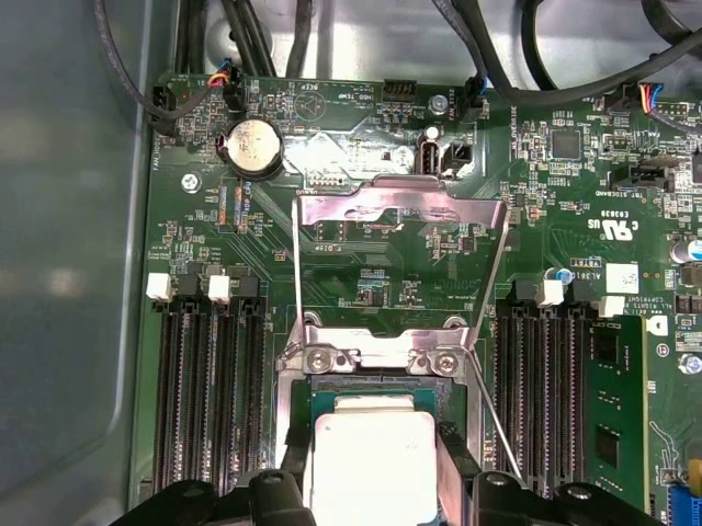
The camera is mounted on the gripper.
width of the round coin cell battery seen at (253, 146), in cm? 2.3 centimetres
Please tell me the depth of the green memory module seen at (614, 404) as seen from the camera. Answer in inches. 5.7 inches
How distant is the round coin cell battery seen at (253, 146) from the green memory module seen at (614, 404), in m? 0.156 metres
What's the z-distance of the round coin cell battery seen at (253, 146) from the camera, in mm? 163 millimetres
